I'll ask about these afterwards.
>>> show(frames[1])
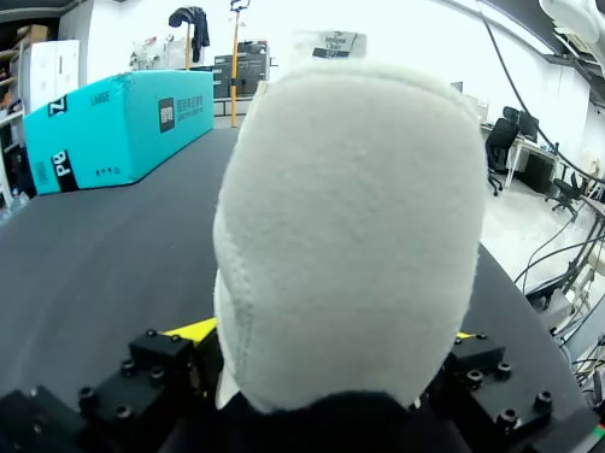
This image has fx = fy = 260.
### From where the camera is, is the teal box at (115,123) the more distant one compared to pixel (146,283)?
yes

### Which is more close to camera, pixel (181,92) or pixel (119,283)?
pixel (119,283)

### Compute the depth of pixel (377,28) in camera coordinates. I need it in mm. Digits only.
2236

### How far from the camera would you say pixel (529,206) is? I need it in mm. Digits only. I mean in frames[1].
2255

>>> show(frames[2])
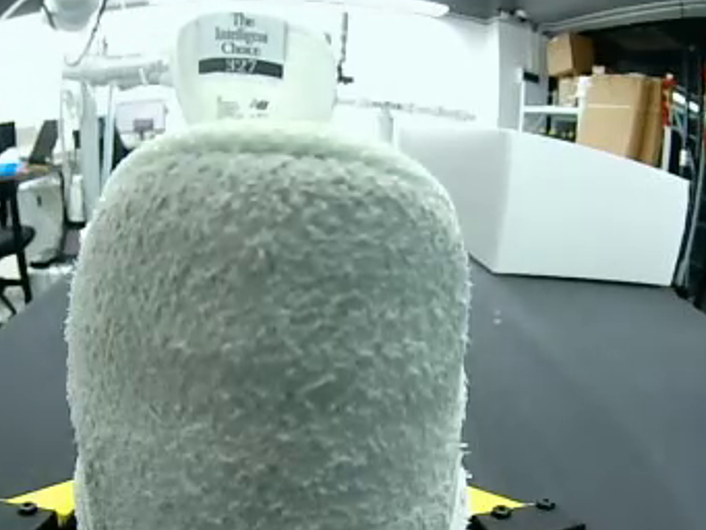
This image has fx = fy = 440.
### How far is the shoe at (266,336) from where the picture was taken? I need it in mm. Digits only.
54

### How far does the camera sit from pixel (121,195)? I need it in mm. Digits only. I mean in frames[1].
266

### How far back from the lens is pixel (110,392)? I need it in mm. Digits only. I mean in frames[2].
53

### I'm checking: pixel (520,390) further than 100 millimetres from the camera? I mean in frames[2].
yes

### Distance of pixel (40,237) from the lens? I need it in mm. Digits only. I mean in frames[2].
1943

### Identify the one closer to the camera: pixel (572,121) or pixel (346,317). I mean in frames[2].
pixel (346,317)

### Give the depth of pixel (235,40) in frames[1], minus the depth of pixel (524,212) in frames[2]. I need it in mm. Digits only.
1474

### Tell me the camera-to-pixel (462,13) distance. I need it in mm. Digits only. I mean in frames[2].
4334

